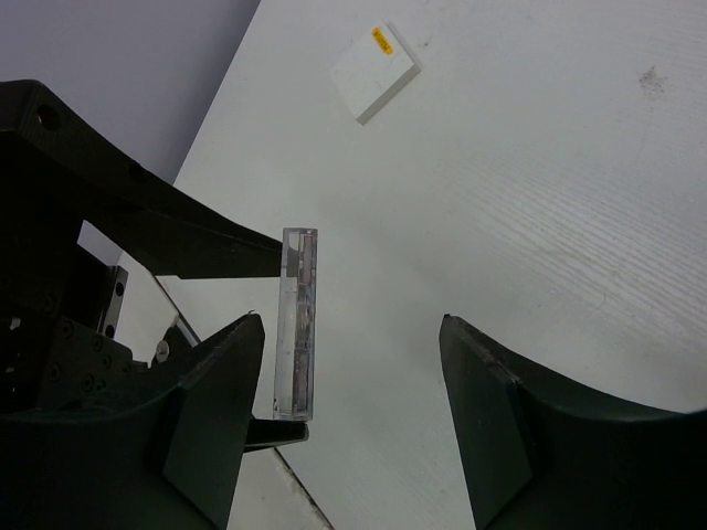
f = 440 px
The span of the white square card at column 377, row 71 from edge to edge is 0.080m.
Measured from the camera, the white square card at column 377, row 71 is 0.424m away.
